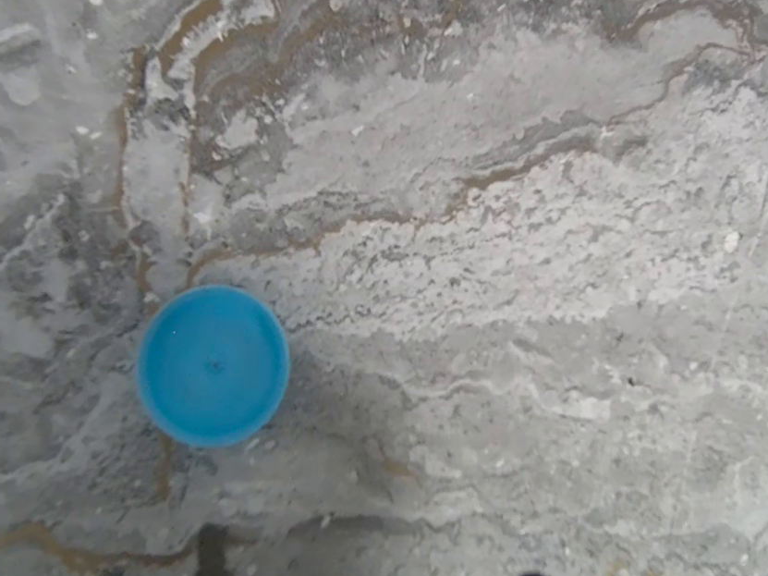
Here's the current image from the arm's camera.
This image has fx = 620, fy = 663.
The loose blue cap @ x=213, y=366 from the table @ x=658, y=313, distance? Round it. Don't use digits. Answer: Ten centimetres.
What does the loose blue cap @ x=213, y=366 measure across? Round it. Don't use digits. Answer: Three centimetres.
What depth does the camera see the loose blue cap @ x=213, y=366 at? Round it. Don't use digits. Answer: Eleven centimetres.
